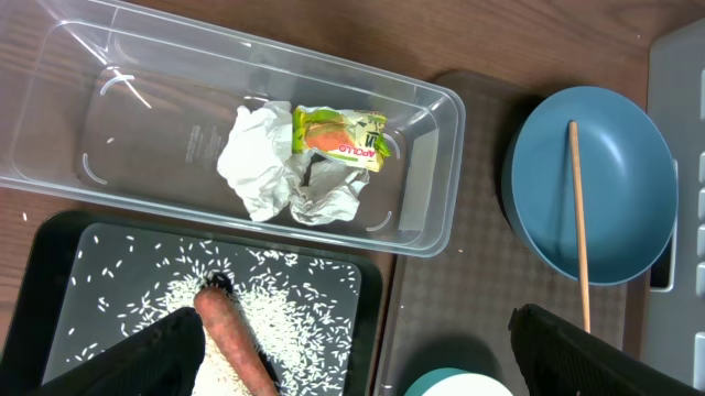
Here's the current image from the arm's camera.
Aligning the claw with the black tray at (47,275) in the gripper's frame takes 24.6 cm to the left and 10.8 cm down.
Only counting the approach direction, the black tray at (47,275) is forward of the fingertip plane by 15.6 cm.
